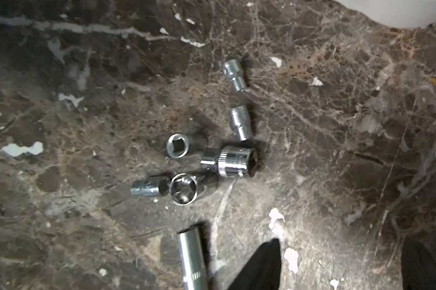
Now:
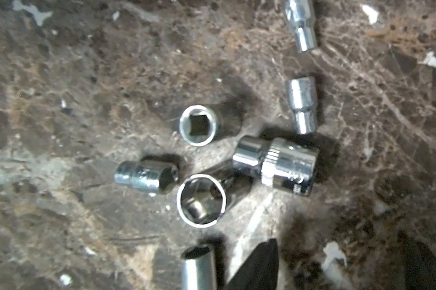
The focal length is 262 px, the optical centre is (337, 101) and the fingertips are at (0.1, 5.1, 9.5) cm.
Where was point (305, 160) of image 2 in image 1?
[243, 154]
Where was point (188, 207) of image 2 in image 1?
[177, 197]
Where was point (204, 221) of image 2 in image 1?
[187, 202]
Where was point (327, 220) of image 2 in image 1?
[269, 194]
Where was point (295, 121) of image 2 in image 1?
[238, 133]
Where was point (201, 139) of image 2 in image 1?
[180, 153]
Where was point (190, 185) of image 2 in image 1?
[176, 182]
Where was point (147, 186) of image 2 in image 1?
[151, 192]
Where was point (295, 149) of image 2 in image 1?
[238, 150]
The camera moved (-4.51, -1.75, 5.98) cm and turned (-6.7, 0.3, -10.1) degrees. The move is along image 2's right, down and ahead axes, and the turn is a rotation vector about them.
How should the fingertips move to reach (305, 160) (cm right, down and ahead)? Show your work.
Same point in image 1: (243, 154)
Lens distortion: small
Corrected for the turn = (243, 154) rotated by (6.7, -0.3, 10.1) degrees = (238, 106)
Parallax in x = 238 - 305 = -67 px
Pixels from centre = 238 - 337 = -99 px
Depth = (focal length · move right - pixels from centre · move ahead) / parallax = (262 · (-4.51) - (-99) · 5.98) / (-67) = (-1181.62 - (-592.02)) / (-67) = -589.6 / (-67) = 8.8 cm
Right of the camera ≈ -1.1 cm
Down from the camera ≈ 1.8 cm
Offset = (right, down, depth) - fingertips = (-1.1, 1.8, 8.8) - (0.1, 5.1, 9.5) = (-1.2, -3.3, -0.7) cm
Would closing now pinch that exact spot? no
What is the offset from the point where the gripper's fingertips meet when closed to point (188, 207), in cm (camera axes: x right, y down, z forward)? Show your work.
Same point in image 1: (177, 197)
Lens distortion: small
Corrected for the turn = (177, 197) rotated by (6.7, -0.3, 10.1) degrees = (168, 135)
Parallax in y = 135 - 207 = -72 px
Pixels from centre = 135 - 101 = 34 px
Depth = (focal length · move down - pixels from centre · move ahead) / parallax = (262 · (-1.75) - 34 · 5.98) / (-72) = (-458.5 - 203.32) / (-72) = -661.82 / (-72) = 9.2 cm
Right of the camera ≈ -5.2 cm
Down from the camera ≈ 3.5 cm
Offset = (right, down, depth) - fingertips = (-5.2, 3.5, 9.2) - (0.1, 5.1, 9.5) = (-5.3, -1.6, -0.3) cm
Would closing now pinch that exact spot? no
